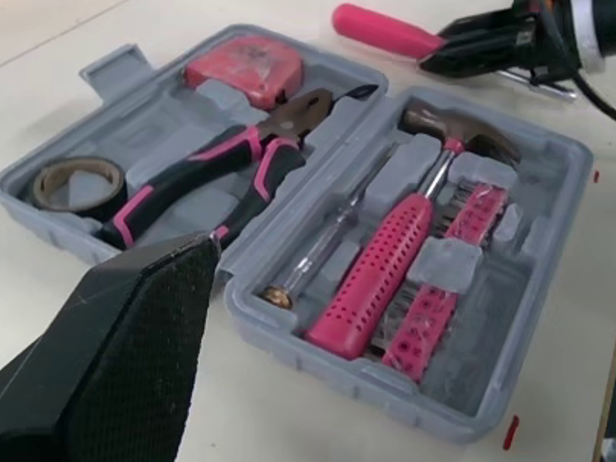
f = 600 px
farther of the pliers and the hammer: The pliers
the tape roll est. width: 4.3 cm
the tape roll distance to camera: 29.0 cm
